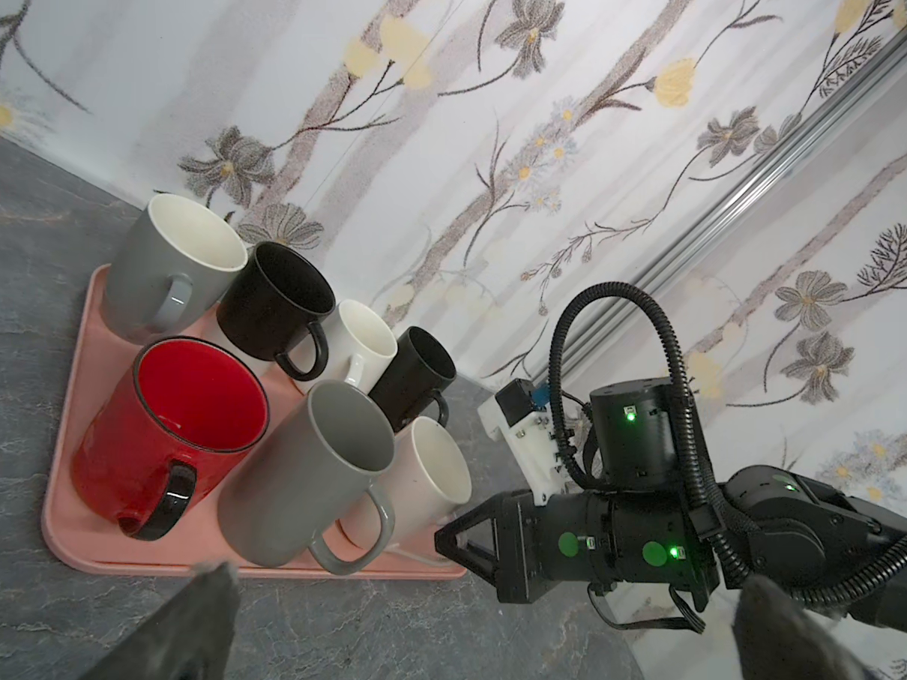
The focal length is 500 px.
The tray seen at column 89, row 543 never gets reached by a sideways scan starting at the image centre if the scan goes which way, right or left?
right
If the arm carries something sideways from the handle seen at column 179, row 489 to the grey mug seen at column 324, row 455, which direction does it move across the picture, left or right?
right
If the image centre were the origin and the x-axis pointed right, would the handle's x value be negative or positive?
negative
